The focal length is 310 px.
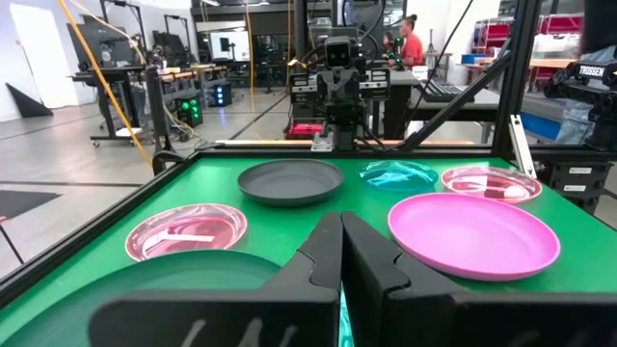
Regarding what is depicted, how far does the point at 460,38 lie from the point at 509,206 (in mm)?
7045

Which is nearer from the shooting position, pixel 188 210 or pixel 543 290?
pixel 543 290

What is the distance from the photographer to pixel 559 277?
0.33 m

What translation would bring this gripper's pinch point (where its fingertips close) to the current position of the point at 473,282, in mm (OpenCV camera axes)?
(163, 94, 220)

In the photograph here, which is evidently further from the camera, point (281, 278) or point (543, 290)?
point (543, 290)

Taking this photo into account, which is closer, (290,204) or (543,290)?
(543,290)

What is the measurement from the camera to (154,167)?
706 millimetres

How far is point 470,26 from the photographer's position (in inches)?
241.02

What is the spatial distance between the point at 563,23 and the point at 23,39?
28.074 feet

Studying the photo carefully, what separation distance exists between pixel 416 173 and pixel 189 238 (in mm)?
434

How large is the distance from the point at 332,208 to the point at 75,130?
235.98 inches

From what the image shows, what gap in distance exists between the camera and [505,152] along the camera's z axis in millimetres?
723

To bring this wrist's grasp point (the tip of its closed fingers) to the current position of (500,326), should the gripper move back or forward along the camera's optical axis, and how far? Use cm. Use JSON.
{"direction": "back", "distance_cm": 7.4}

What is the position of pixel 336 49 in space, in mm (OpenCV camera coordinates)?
(46, -228, 557)

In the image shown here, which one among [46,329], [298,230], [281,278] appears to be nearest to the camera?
[281,278]

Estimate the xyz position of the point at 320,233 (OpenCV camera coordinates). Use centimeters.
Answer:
(0.3, 1.6, 8.7)

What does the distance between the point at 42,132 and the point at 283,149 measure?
19.598ft

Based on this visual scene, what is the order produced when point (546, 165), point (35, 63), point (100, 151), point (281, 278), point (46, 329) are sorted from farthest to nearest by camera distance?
point (35, 63), point (100, 151), point (546, 165), point (46, 329), point (281, 278)

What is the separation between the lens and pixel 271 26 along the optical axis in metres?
5.53

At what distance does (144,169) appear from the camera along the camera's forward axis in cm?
338.0

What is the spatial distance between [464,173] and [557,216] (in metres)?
0.18

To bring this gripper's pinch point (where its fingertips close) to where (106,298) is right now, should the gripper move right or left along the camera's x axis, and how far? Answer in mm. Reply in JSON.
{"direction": "left", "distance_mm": 204}

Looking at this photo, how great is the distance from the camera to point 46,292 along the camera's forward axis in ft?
1.09

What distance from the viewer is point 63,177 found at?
3195mm

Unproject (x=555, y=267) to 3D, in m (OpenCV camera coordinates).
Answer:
(0.279, 0.104, 0.353)

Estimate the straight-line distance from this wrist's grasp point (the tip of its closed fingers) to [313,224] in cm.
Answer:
35.1

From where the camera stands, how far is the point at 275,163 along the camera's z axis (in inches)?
25.66
